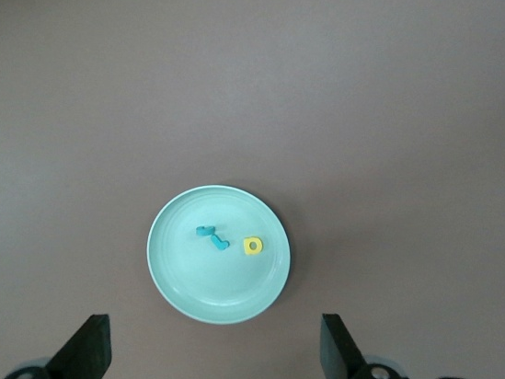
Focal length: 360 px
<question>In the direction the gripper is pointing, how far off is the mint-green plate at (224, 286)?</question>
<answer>336 mm.</answer>
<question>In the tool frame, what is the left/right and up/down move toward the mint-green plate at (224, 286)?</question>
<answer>11 mm to the left, then 109 mm down.</answer>
